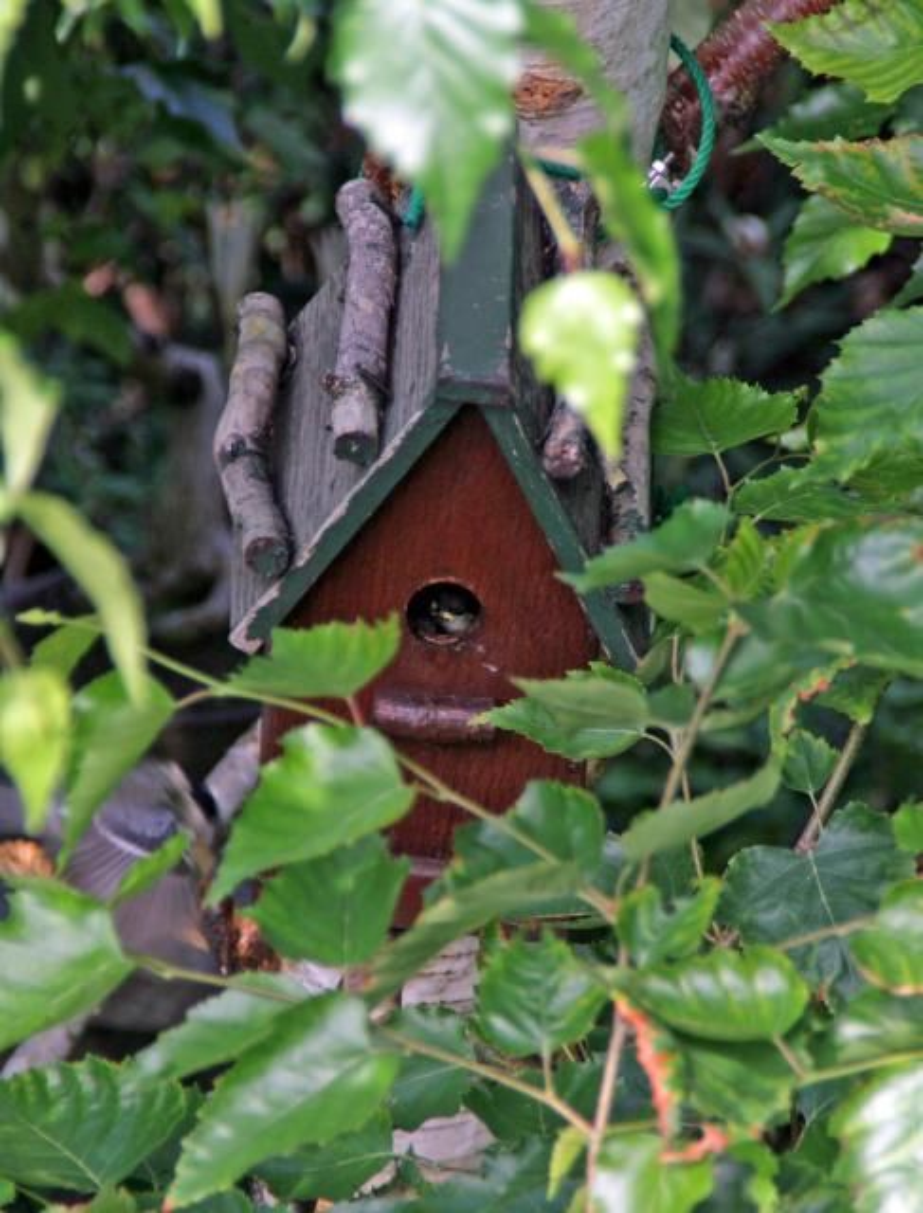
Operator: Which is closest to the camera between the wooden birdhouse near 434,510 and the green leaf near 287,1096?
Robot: The green leaf
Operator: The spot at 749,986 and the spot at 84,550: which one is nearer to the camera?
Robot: The spot at 84,550
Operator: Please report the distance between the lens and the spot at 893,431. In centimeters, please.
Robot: Approx. 102.3 cm
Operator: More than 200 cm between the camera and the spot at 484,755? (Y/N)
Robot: N
